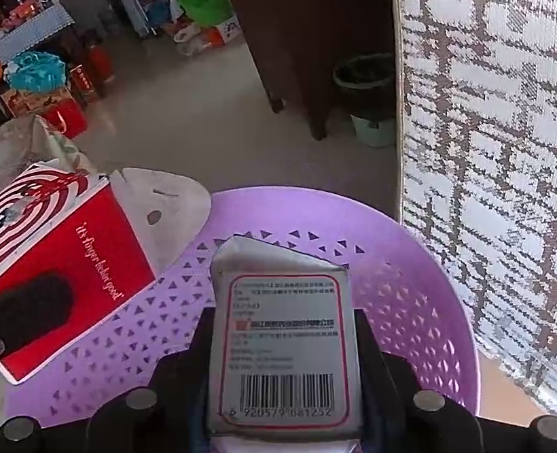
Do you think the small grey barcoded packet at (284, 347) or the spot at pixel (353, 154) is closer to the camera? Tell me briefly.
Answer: The small grey barcoded packet at (284, 347) is nearer.
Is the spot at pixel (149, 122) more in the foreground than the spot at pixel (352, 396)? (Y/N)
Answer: N
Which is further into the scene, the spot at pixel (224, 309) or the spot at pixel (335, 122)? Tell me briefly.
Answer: The more distant is the spot at pixel (335, 122).
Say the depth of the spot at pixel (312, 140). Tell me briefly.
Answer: It's 159.0 cm away.
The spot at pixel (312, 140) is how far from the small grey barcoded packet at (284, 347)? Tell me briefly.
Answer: approx 154.3 cm
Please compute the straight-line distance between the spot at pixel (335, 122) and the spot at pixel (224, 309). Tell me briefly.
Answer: Straight line: 159.4 cm.
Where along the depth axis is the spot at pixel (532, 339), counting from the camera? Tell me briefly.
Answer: 35.8 cm, roughly.
